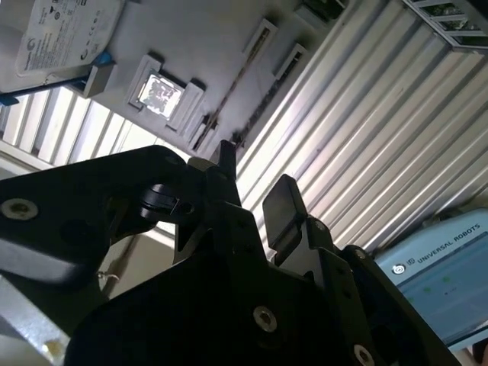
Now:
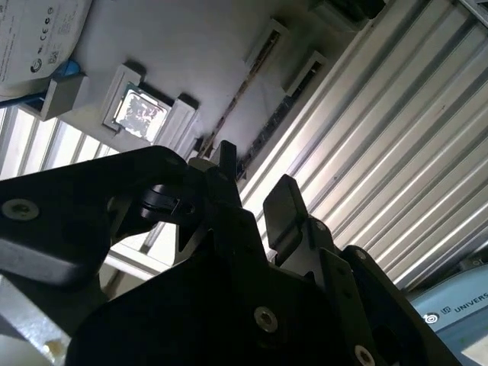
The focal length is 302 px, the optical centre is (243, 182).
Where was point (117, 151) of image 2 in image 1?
[138, 126]
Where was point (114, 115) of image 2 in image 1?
[138, 95]
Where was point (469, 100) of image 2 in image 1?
[422, 84]
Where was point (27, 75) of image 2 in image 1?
[77, 62]
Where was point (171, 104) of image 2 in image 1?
[185, 87]
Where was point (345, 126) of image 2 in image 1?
[324, 105]
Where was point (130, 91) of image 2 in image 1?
[151, 76]
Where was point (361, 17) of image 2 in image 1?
[328, 19]
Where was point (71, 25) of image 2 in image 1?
[108, 23]
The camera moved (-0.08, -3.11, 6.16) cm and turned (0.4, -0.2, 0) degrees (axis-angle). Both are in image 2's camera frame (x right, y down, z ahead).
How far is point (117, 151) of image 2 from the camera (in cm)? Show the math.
Same point in image 1: (138, 126)
Lens distortion: small
With the camera's turn undone = (138, 126) rotated by (-0.4, 0.2, 0) degrees = (139, 128)
Shift in y = 128 - 151 = -23 px
Pixels from centre = 128 - 182 = -54 px
Depth = (focal length * move down - pixels from centre * move ahead) / shift = (302 * (-3.11) - (-54) * 6.16) / (-23) = (-939.22 - (-332.64)) / (-23) = -606.58 / (-23) = 26.4 cm
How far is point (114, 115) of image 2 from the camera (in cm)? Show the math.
Same point in image 1: (138, 95)
Lens distortion: small
With the camera's turn undone = (138, 95) rotated by (-0.4, 0.2, 0) degrees = (139, 97)
Shift in x = 139 - 114 = 25 px
Pixels from centre = 139 - 243 = -104 px
Depth = (focal length * move right - pixels from centre * move ahead) / shift = (302 * (-0.08) - (-104) * 6.16) / 25 = (-24.16 - (-640.64)) / 25 = 616.48 / 25 = 24.7 cm
